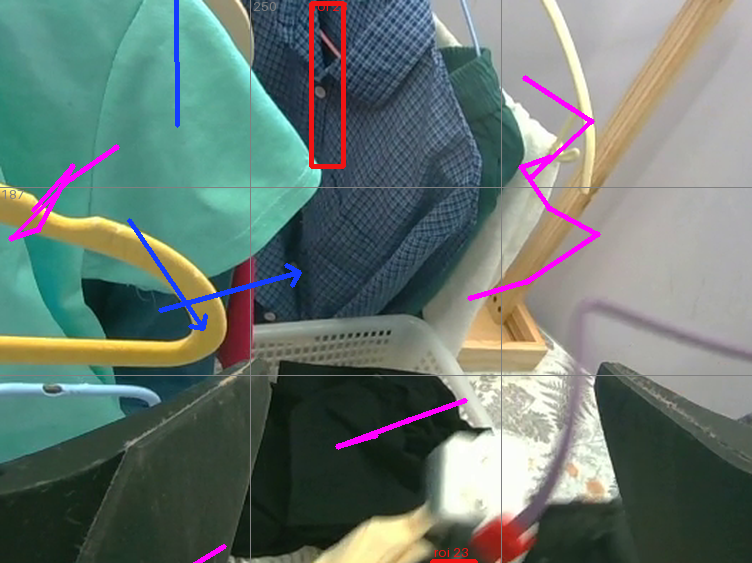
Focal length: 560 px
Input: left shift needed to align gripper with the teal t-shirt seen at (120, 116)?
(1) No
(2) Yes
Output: 2
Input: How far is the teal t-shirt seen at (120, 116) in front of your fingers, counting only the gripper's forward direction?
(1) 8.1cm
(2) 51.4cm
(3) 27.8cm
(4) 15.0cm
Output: 4
